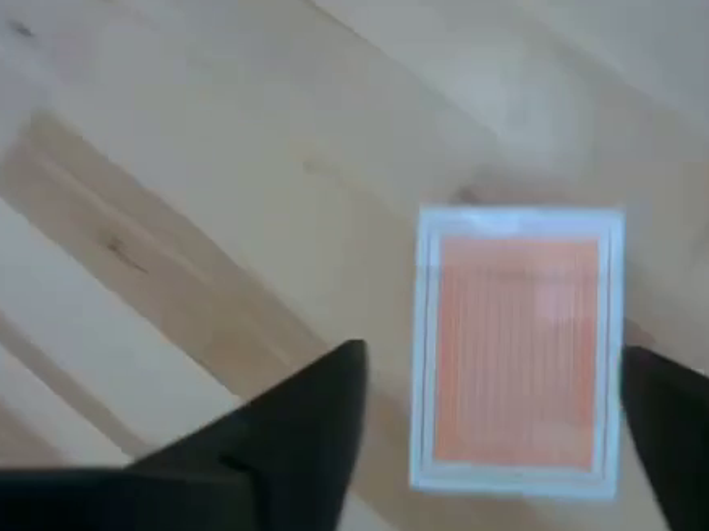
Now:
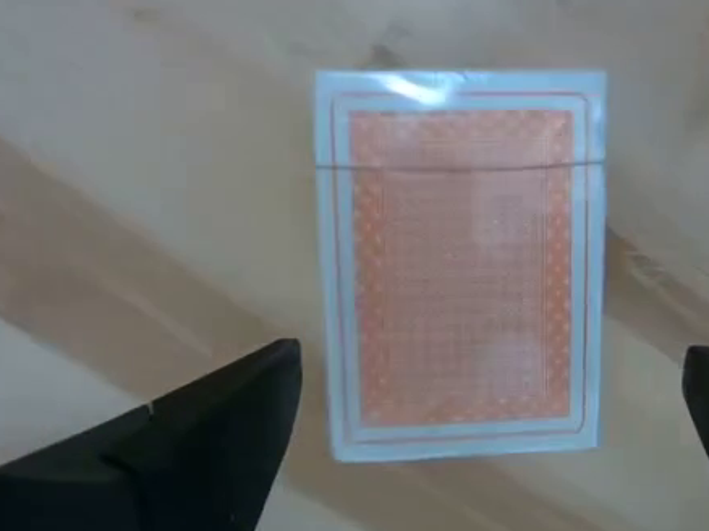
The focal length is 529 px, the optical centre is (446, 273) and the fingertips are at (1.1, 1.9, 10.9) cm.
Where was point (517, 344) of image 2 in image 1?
[553, 408]
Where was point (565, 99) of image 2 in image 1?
[594, 231]
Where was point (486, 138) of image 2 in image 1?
[535, 256]
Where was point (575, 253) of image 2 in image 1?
[599, 343]
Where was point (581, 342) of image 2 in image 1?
[603, 412]
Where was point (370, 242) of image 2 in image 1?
[449, 329]
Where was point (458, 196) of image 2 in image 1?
[514, 297]
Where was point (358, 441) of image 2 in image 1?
[430, 472]
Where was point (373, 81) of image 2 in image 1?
[459, 214]
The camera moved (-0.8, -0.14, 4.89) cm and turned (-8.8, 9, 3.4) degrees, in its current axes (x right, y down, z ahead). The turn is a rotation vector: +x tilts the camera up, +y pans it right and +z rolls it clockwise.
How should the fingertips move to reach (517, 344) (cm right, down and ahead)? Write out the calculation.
Match in image 1: (553, 408)
Lens distortion: small
With the camera's turn undone = (553, 408) rotated by (8.8, -9, -3.4) degrees = (472, 318)
Disparity in x = 472 - 517 = -45 px
Pixels from centre = 472 - 446 = 26 px
Depth = (focal length × move right - pixels from centre × move ahead) / disparity = (529 × (-0.8) - 26 × 4.89) / (-45) = (-423.2 - 127.14) / (-45) = -550.34 / (-45) = 12.2 cm
Right of the camera = (x - centre x) × depth / focal length = (517 - 446) × 12.2 / 529 = 1.6 cm
Down from the camera = (y - centre y) × depth / focal length = (344 - 273) × 12.2 / 529 = 1.6 cm
From the fingertips = (right, down, depth) - fingertips = (1.6, 1.6, 12.2) - (1.1, 1.9, 10.9) = (0.5, -0.3, 1.3) cm
Between the fingers? maybe
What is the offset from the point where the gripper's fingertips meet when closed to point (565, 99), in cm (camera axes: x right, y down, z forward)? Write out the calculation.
Match in image 1: (594, 231)
Lens distortion: small
With the camera's turn undone = (594, 231) rotated by (8.8, -9, -3.4) degrees = (505, 144)
Disparity in x = 505 - 565 = -60 px
Pixels from centre = 505 - 446 = 59 px
Depth = (focal length × move right - pixels from centre × move ahead) / disparity = (529 × (-0.8) - 59 × 4.89) / (-60) = (-423.2 - 288.51) / (-60) = -711.71 / (-60) = 11.9 cm
Right of the camera = (x - centre x) × depth / focal length = (565 - 446) × 11.9 / 529 = 2.7 cm
Down from the camera = (y - centre y) × depth / focal length = (99 - 273) × 11.9 / 529 = -3.9 cm
From the fingertips = (right, down, depth) - fingertips = (2.7, -3.9, 11.9) - (1.1, 1.9, 10.9) = (1.6, -5.8, 1.0) cm
Between the fingers? no
